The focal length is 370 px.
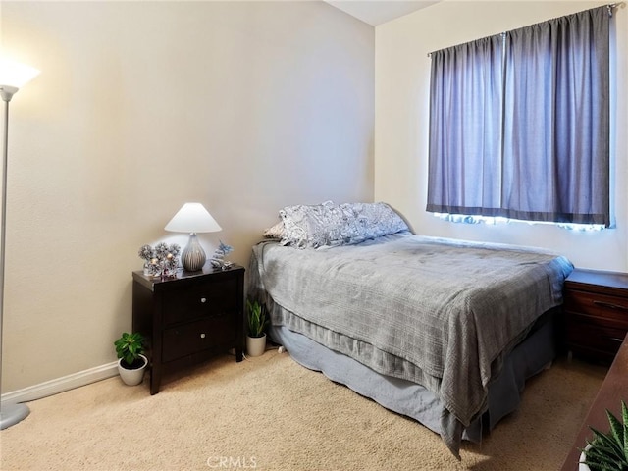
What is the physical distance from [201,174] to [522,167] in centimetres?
243

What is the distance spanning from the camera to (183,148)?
2.49 meters

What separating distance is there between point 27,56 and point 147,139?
69cm

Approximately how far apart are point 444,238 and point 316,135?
1501 millimetres

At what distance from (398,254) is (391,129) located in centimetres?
180

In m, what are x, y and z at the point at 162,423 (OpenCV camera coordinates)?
(-0.74, 0.91, 1.78)

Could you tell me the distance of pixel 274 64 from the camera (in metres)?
2.97

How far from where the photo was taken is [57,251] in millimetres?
2033

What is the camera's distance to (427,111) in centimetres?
352

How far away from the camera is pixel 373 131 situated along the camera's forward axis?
3908 millimetres

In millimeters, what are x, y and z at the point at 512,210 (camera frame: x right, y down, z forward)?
(1591, -200, 2928)

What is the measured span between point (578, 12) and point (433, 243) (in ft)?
6.27

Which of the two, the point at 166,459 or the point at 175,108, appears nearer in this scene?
the point at 166,459

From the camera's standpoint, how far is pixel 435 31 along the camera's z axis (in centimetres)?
339

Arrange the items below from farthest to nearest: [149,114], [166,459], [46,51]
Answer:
[149,114]
[46,51]
[166,459]

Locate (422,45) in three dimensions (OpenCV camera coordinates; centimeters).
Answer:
(104, -181, 349)

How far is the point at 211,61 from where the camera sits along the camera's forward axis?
2.60 meters

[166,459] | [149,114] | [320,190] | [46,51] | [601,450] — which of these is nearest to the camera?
[601,450]

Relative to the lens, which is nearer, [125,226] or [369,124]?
[125,226]

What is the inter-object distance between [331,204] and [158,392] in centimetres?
187

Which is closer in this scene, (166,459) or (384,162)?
(166,459)

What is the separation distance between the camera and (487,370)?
1510mm

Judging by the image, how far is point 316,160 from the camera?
335 cm
